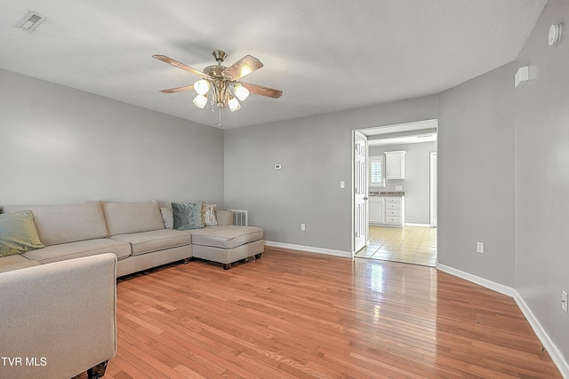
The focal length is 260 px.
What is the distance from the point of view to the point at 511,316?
7.54 ft

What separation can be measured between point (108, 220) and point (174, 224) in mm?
923

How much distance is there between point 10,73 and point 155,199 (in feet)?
7.48

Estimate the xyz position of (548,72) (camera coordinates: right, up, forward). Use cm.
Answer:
(190, 84, 188)

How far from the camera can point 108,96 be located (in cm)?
374

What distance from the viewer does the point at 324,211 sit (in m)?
4.56

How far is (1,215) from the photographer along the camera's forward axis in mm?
2582

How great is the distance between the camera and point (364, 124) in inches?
165

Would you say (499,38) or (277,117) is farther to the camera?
(277,117)

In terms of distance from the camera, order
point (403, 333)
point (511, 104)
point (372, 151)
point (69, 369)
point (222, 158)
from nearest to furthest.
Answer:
point (69, 369) → point (403, 333) → point (511, 104) → point (222, 158) → point (372, 151)

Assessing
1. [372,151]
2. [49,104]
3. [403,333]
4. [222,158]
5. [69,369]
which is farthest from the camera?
[372,151]

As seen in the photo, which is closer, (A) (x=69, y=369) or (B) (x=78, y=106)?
(A) (x=69, y=369)

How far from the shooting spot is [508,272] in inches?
109

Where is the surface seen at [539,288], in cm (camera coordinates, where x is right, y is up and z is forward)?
(198, -77, 202)

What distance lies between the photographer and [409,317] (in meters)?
2.28

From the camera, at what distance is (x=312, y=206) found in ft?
15.4

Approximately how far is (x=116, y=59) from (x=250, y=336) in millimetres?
2911

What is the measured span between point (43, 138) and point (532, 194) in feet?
17.0

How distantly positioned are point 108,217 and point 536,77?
192 inches

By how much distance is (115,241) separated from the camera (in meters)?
3.20

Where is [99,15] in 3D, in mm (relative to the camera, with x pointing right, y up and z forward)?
(-1395, 1312, 1962)

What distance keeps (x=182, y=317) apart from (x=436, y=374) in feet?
6.37

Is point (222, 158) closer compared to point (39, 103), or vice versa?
point (39, 103)
